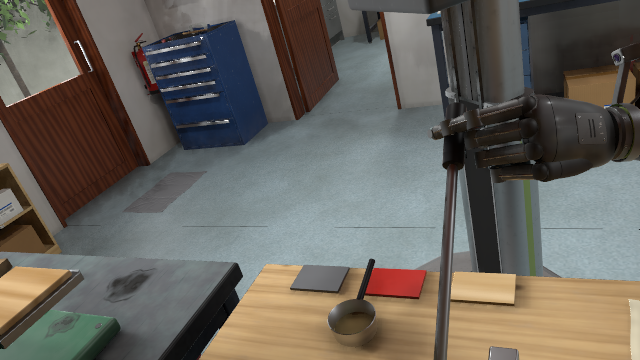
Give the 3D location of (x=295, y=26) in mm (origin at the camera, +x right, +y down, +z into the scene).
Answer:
(-222, -1390, 4325)

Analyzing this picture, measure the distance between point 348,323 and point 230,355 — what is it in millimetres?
207

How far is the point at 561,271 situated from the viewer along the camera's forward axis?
191.0 centimetres

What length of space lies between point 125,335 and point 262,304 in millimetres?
276

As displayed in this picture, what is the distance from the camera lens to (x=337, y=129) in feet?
12.870

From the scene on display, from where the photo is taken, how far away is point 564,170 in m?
0.502

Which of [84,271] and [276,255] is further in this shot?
[276,255]

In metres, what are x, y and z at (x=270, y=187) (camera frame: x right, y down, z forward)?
(-0.339, 0.051, 3.274)

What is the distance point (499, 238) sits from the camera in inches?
53.79

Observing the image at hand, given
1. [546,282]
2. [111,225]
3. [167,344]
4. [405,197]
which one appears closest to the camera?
[546,282]

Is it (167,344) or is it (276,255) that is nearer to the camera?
(167,344)

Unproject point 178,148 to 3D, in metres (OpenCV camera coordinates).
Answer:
(-1.345, -0.299, 4.540)

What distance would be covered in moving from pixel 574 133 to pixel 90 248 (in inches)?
127.19

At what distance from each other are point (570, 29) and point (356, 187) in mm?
1833

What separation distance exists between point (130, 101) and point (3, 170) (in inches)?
55.34

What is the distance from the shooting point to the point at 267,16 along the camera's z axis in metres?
3.976

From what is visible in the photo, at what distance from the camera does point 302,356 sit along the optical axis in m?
0.763

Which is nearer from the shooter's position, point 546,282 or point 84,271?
point 546,282

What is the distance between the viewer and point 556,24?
324.6 centimetres

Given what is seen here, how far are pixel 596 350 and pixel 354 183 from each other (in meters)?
2.388

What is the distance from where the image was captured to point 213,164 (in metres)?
3.934

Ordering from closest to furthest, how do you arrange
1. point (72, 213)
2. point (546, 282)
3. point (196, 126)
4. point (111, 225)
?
point (546, 282) → point (111, 225) → point (72, 213) → point (196, 126)

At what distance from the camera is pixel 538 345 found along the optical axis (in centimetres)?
67.1
